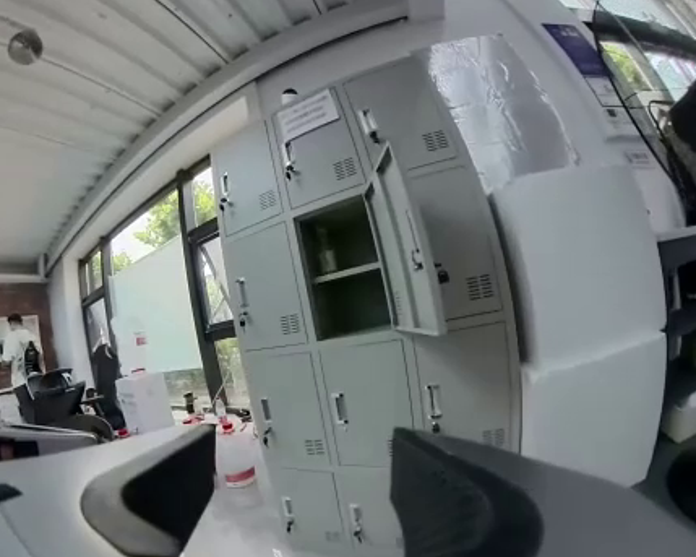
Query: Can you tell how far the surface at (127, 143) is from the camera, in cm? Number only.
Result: 160
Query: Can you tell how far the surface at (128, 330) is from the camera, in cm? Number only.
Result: 133
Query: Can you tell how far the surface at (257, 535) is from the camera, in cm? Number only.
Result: 78
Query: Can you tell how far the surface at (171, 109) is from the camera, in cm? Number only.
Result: 148
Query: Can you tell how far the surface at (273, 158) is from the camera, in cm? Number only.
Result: 84
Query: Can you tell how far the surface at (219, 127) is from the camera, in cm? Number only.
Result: 162
